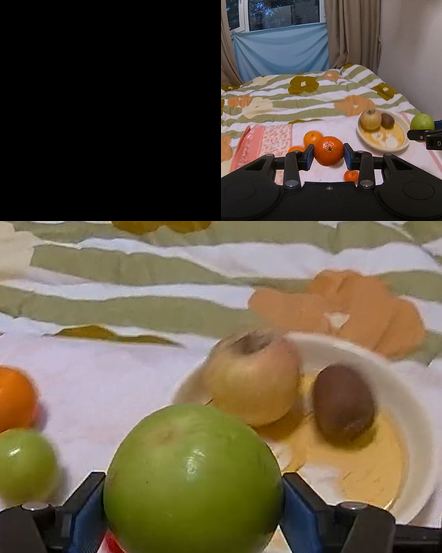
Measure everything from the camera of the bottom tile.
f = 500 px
Looking at the picture, what's the actual width of the kiwi at pixel (345, 400)?
4.9 centimetres
Given the green apple at pixel (194, 492) and the bowl at pixel (417, 436), return the one farther from the camera.
The bowl
